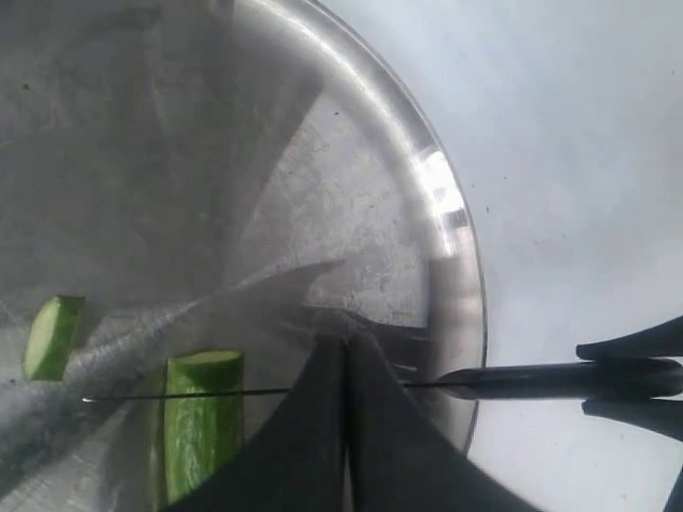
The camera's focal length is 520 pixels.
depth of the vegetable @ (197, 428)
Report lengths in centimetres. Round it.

16 cm.

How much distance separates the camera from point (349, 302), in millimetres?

224 mm.

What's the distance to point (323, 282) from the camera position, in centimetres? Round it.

22 cm.

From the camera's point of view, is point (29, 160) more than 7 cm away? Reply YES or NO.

YES.

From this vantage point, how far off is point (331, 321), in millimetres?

217 mm.

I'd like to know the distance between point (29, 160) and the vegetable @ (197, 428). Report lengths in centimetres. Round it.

10 cm.

